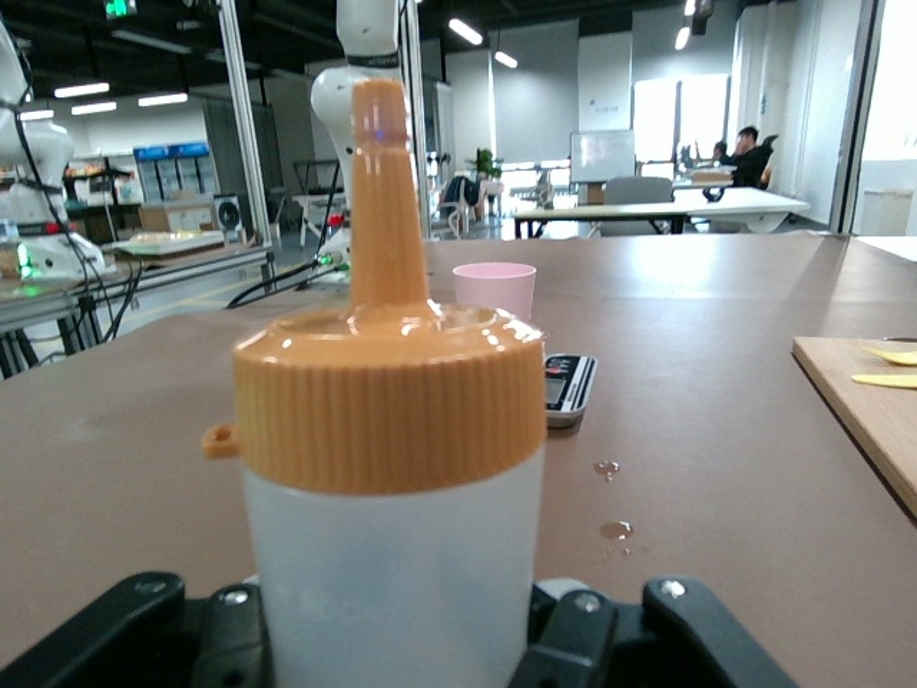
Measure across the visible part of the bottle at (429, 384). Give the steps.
Actual size ≈ 4.0 cm
Edge pixels: (235, 384), (542, 384)
Size in pixels = 542 − 235 = 307 px
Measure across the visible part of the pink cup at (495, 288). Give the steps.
Actual size ≈ 6.8 cm
Edge pixels: (454, 284), (531, 292)
Size in pixels = √((531 − 454)² + (292 − 284)²) = 77 px
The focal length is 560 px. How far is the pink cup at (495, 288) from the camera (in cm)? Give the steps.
Distance from the camera = focal length × actual size ÷ size in pixels = 560 × 6.8 ÷ 77 = 49.5 cm
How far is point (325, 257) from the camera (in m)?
1.103
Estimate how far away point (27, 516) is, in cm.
37.5
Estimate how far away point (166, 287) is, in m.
1.590
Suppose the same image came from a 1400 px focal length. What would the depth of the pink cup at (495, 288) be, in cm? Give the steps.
Distance from the camera = focal length × actual size ÷ size in pixels = 1400 × 6.8 ÷ 77 = 123.6 cm
